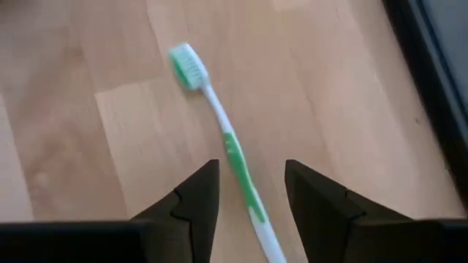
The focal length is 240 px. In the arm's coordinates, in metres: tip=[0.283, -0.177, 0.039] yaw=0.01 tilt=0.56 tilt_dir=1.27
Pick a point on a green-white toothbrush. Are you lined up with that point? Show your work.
Green-white toothbrush: at (189, 66)
Spot straight below the gripper: (234, 169)
Error right in the picture ≈ -0.032 m
Error up in the picture ≈ 0.067 m
Picture right, in the arm's axes = (cos(yaw), sin(yaw)) = (cos(0.01), sin(0.01)) = (1.000, 0.010)
Picture up, in the arm's axes = (-sin(yaw), cos(yaw)) = (-0.010, 1.000)
Move = error right × picture right + error up × picture up = -0.032 × (1.000, 0.010) + 0.067 × (-0.010, 1.000) = (-0.033, 0.067) m
Target = tip + move = (0.283, -0.177) + (-0.033, 0.067) = (0.250, -0.110) m
Distance to move = √((-0.033)² + 0.067²) = 0.075 m
Lined up (within 0.02 m)? 0.075 ≥ 0.02, so no
